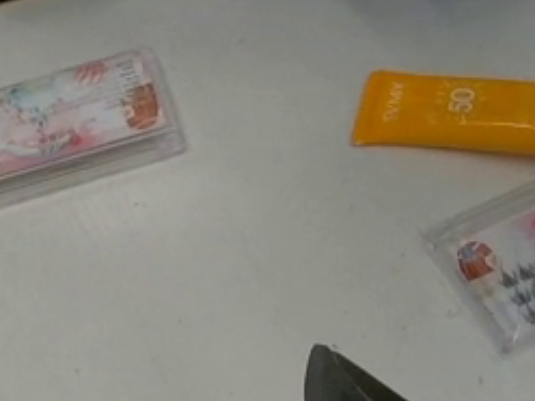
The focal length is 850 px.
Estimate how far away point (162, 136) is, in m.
0.409
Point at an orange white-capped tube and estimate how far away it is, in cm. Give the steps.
Location: (499, 115)
Opposite edges: (488, 150), (493, 79)
Span in pixels = √((493 - 488)² + (150 - 79)²) = 71 px
Actual span ≈ 3.4 cm
Distance from the camera = focal length × actual span / span in pixels = 850 × 3.4 / 71 = 40.7 cm
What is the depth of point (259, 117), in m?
0.421
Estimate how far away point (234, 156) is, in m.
0.412
